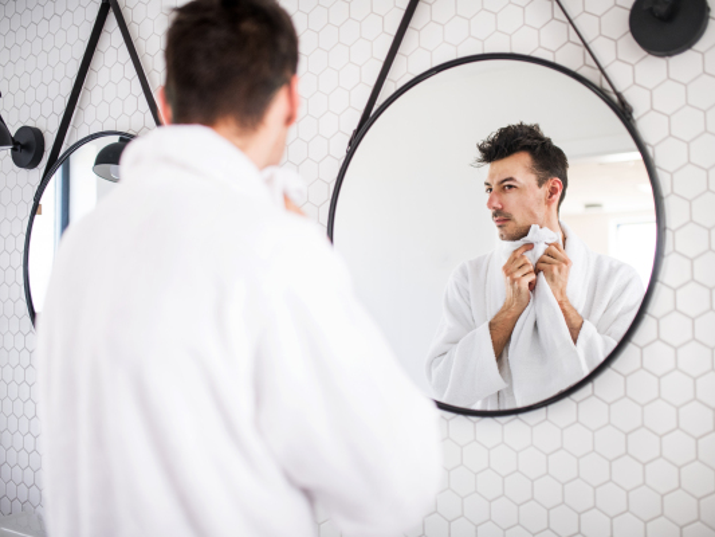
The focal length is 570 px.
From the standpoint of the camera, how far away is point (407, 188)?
1.23m

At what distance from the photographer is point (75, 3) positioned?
5.85ft

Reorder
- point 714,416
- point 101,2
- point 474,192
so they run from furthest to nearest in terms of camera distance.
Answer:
point 101,2 > point 474,192 > point 714,416

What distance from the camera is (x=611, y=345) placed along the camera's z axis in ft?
3.32

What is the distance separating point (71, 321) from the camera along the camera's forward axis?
54 cm

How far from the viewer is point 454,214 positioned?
1167mm

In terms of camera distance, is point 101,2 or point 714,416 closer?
point 714,416

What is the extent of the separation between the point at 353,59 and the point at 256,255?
98 cm

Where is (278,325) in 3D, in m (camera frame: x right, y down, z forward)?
(-0.07, 0.05, 0.49)

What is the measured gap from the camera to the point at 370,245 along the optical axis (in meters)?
1.26

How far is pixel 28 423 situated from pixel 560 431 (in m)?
1.52

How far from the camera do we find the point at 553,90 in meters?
1.08

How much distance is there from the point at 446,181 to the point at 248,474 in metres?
0.81

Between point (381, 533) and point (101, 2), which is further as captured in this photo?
point (101, 2)

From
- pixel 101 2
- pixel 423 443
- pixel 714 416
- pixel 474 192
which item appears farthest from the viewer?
pixel 101 2

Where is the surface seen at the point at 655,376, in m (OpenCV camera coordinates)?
(0.53, 0.19, 1.01)

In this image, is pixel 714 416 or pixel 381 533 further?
pixel 714 416

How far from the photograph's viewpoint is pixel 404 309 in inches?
47.8

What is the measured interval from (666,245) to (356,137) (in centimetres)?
66

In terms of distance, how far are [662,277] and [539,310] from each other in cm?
22

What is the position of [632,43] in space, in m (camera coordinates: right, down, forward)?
(0.51, -0.41, 1.05)

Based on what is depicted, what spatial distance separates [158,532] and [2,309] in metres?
1.63

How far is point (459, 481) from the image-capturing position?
1.18 metres
